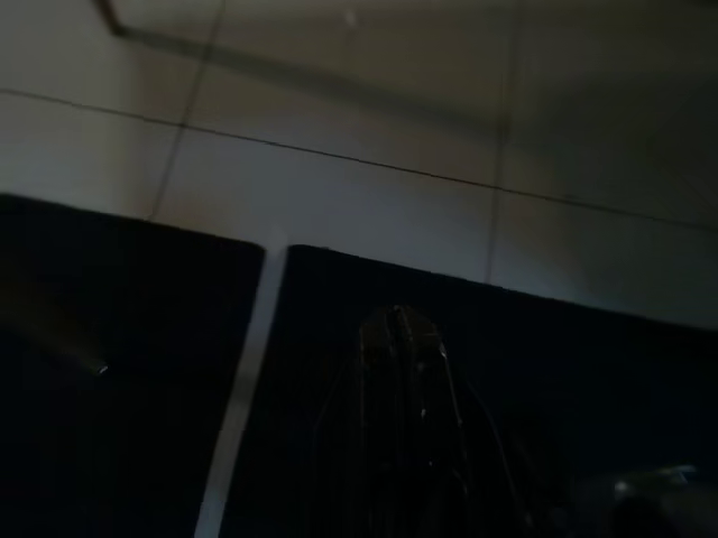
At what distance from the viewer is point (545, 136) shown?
0.85 metres

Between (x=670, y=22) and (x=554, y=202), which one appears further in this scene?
(x=670, y=22)

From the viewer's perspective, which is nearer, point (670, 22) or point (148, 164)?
point (148, 164)

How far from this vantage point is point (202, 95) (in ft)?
2.73

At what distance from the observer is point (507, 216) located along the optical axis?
809mm

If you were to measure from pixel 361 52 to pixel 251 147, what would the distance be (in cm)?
29.0

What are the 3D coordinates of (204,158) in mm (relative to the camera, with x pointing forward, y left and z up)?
(799, 282, 195)

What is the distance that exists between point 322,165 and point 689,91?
752mm

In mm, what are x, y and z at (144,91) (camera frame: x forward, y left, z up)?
(827, 407, 327)

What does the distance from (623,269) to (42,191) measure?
1039 millimetres

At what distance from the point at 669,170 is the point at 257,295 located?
803 mm

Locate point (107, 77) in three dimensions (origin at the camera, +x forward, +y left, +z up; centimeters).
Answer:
(83.1, 47.8, 35.4)

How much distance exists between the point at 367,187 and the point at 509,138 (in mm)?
290

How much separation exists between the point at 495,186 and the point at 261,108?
45.3cm

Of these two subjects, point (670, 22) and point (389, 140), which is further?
point (670, 22)

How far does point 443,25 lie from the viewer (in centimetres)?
89.9

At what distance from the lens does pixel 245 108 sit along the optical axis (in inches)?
32.69

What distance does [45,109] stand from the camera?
81.2 centimetres

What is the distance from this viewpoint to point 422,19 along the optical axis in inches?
35.42

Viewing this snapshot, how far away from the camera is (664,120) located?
34.80 inches

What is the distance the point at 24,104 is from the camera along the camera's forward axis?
813mm
